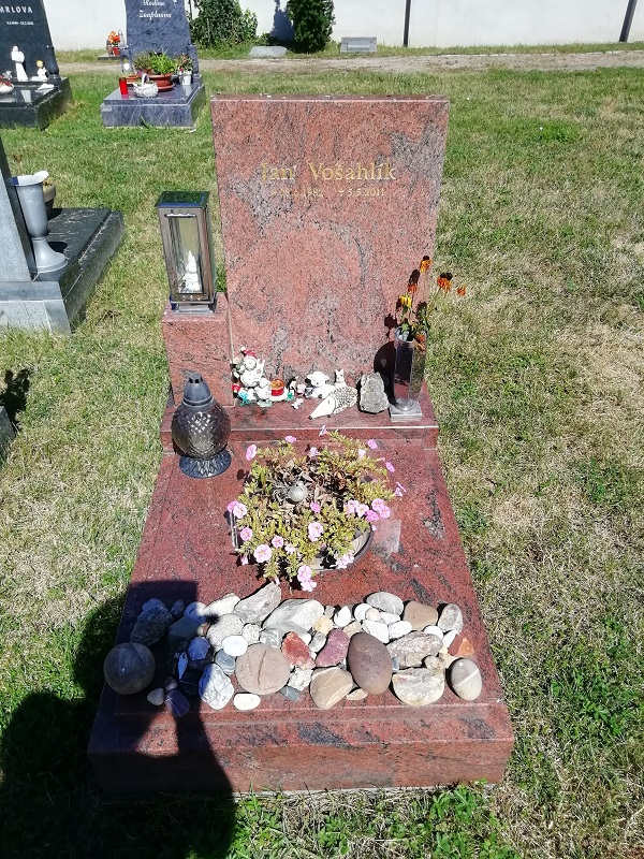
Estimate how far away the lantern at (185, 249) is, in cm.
183.9
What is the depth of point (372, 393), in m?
1.917
